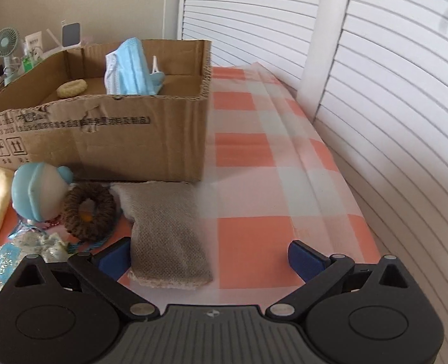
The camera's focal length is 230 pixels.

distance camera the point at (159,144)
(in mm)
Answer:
160 mm.
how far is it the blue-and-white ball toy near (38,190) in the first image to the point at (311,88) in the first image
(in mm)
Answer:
369 mm.
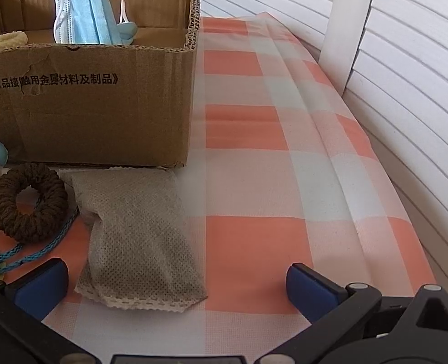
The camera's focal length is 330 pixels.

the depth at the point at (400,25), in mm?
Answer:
268 mm.
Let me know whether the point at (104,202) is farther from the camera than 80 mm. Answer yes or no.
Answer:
Yes.
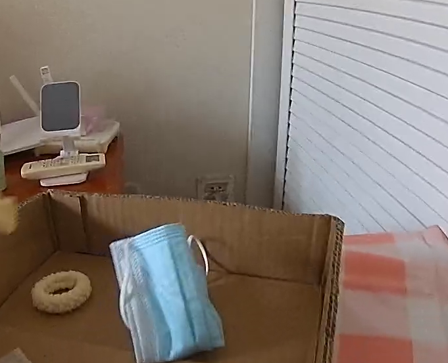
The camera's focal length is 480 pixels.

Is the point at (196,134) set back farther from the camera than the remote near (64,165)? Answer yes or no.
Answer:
Yes.
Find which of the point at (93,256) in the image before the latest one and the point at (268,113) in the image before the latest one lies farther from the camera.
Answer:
The point at (268,113) in the image before the latest one.
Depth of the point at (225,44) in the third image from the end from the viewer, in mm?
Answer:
586 mm.
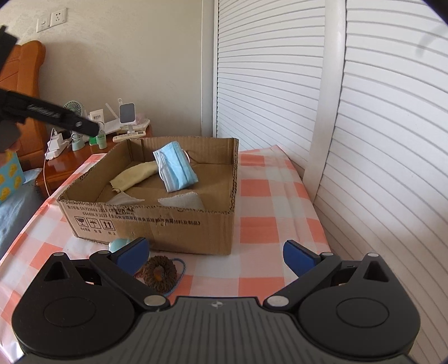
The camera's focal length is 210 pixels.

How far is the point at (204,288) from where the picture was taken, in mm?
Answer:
228 mm.
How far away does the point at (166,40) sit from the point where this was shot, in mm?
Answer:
784 mm.
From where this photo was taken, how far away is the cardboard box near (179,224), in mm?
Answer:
235 mm.
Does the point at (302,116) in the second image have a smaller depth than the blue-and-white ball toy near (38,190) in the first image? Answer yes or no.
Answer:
No.
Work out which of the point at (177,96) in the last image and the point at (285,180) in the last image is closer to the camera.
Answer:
The point at (285,180) in the last image.
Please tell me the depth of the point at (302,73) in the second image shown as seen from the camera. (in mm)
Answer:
324 mm.
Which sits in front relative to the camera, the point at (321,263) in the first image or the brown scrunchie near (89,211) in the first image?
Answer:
The point at (321,263) in the first image.
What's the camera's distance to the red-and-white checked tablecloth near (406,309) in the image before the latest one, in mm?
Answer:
365 mm.
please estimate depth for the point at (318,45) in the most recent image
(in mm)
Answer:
318 mm.
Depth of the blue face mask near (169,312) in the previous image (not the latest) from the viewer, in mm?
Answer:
296 mm.
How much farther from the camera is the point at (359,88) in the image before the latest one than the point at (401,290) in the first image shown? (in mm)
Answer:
626 mm.
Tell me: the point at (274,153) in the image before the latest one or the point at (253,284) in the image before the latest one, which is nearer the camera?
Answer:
The point at (253,284) in the image before the latest one.
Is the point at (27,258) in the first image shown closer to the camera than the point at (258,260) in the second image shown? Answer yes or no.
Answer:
Yes.
